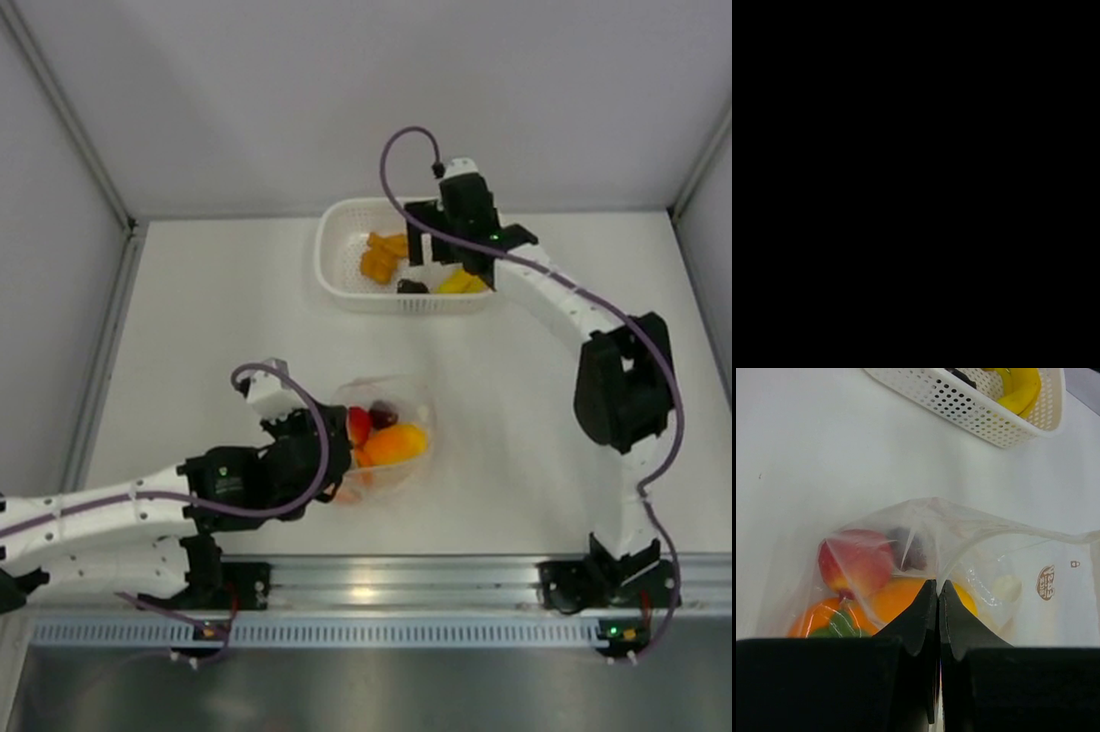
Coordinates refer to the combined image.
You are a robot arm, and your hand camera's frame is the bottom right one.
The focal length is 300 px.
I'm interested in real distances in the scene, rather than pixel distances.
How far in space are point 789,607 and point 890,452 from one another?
0.22 meters

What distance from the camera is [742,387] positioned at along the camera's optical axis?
1.020ft

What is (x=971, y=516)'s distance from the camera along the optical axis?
422 mm

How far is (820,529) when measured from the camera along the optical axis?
31.9cm

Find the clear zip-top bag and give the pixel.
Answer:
[1053, 619]

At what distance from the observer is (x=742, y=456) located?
297 millimetres

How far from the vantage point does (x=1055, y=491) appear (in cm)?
54.3

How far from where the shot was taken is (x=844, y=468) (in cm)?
34.6

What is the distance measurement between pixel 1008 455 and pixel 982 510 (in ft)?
0.43

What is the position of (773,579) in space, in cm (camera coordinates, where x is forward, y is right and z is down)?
(28.7, -13.7, 2.8)

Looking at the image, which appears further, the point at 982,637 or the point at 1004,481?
the point at 1004,481

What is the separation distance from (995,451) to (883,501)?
0.763ft

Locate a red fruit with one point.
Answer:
(853, 561)

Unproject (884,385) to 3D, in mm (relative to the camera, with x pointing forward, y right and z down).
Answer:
(399, -44, -221)

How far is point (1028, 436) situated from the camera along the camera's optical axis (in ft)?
1.41

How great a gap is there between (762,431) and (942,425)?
0.787 feet

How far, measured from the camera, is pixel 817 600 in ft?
0.99

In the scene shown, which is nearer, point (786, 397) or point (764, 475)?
point (764, 475)

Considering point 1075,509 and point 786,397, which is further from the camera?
point 1075,509
